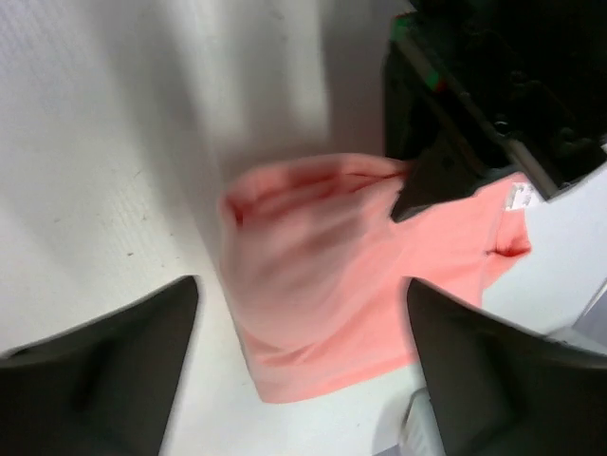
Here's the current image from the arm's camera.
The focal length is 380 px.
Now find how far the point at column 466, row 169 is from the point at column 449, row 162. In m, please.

0.009 metres.

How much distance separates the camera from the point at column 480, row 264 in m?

0.292 metres.

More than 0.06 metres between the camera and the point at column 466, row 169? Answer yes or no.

Yes.

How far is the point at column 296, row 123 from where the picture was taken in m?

0.188 metres.

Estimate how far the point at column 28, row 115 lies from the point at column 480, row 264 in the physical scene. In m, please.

0.297 metres.

